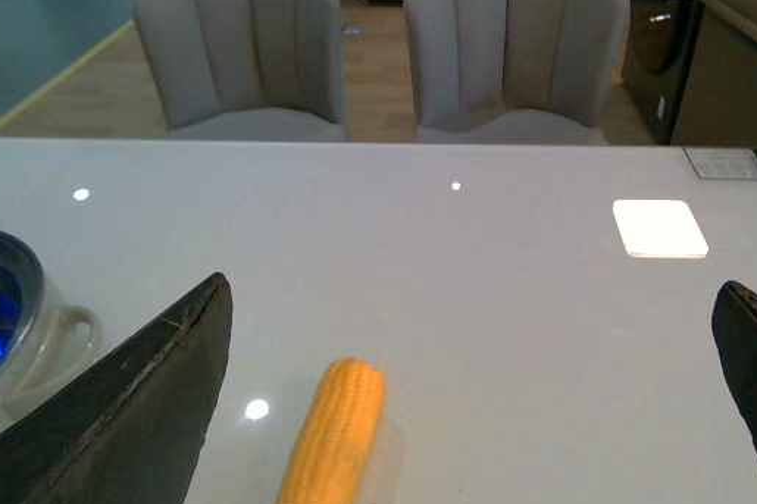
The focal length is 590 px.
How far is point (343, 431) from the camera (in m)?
0.39
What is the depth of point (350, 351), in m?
0.51
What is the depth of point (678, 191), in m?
0.71
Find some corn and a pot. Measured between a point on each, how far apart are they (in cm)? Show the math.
Corn: pixel (337, 435), depth ≈ 38.5 cm
Pot: pixel (19, 344), depth ≈ 35.4 cm
Offset across the image ≈ 20.2 cm
Depth offset = 38.5 − 35.4 = 3.1 cm
Total distance = √(offset across the image² + depth offset²) = √(20.2² + 3.1²) = 20.4 cm
